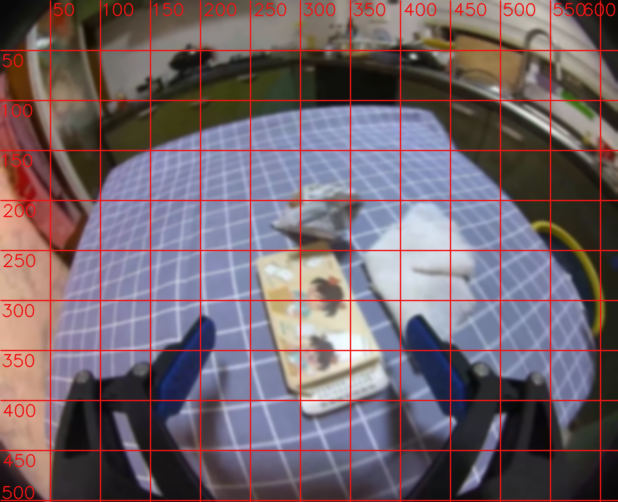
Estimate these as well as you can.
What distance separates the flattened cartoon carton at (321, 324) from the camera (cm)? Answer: 13.4
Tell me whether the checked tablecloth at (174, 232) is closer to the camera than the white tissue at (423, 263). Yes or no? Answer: no
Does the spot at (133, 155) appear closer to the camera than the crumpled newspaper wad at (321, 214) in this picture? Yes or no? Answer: no
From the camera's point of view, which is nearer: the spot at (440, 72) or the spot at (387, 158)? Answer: spot at (387, 158)
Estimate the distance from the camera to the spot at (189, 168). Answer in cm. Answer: 31.1
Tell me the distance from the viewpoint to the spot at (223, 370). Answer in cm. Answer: 13.3
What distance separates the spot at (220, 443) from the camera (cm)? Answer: 10.1
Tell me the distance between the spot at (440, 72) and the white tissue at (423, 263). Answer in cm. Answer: 115.5
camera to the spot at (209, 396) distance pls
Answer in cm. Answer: 12.1
